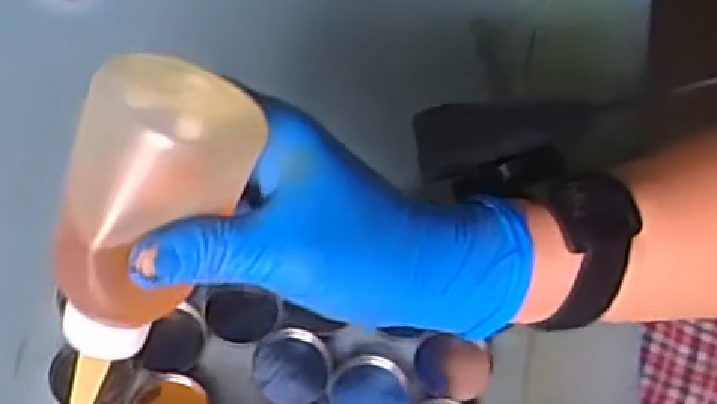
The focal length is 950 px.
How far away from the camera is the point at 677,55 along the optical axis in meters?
2.293

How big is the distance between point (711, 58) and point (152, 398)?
2169 mm

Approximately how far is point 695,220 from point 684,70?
6.737 ft

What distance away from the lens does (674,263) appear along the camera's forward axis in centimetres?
38.9

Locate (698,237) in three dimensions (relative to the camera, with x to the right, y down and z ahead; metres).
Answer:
(0.133, 0.014, 0.388)

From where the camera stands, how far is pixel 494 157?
15.48 inches

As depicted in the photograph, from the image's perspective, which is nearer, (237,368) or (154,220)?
(154,220)

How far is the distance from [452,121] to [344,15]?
167mm

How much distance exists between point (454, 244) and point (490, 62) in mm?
208

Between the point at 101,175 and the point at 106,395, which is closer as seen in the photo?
the point at 101,175

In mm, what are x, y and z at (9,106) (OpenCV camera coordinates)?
(-170, -47, 453)

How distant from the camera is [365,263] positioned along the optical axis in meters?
0.328

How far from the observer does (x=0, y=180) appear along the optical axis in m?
0.434

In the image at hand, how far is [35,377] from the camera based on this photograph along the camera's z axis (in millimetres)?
385

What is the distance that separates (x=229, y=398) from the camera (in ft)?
1.293

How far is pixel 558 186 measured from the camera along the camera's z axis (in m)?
0.371

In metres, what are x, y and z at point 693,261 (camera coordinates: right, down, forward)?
(0.133, 0.024, 0.392)

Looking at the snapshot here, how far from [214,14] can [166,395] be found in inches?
9.08

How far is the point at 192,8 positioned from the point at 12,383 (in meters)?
0.234

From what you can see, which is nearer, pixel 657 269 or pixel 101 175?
pixel 101 175

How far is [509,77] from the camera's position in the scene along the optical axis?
530 millimetres
